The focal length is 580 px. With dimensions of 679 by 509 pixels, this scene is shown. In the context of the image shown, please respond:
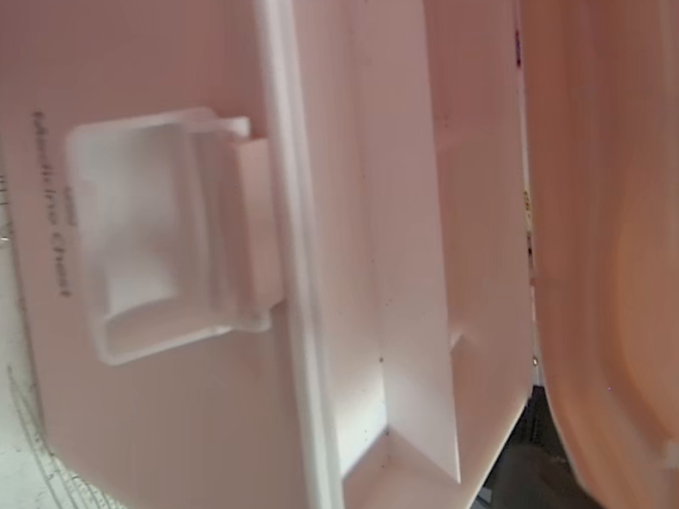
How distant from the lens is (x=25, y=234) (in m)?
0.183

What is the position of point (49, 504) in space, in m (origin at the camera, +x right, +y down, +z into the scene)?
(-0.109, 0.086, 0.216)

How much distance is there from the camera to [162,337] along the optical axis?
4.57 inches

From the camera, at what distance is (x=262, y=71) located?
0.107 m

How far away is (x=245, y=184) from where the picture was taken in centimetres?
11.0

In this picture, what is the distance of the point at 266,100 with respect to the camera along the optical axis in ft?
0.355

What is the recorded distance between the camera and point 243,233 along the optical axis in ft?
0.375

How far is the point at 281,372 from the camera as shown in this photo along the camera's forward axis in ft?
0.421

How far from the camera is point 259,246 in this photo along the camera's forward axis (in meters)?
0.115

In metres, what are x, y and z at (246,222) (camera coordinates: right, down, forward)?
(-0.019, -0.006, 0.113)

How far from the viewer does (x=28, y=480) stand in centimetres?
20.7
